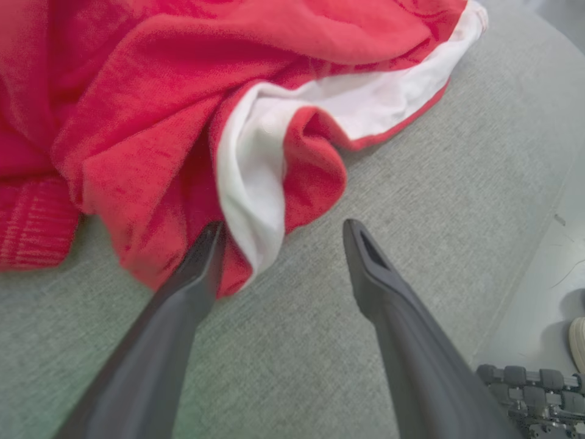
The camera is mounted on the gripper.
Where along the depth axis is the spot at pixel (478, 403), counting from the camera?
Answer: approximately 2.1 in
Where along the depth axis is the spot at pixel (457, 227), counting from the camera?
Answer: approximately 6.3 in
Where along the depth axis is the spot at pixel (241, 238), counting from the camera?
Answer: approximately 3.5 in
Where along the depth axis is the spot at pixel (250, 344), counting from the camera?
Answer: approximately 4.1 in
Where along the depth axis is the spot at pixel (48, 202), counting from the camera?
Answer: approximately 3.1 in
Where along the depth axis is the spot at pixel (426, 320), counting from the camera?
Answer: approximately 2.7 in
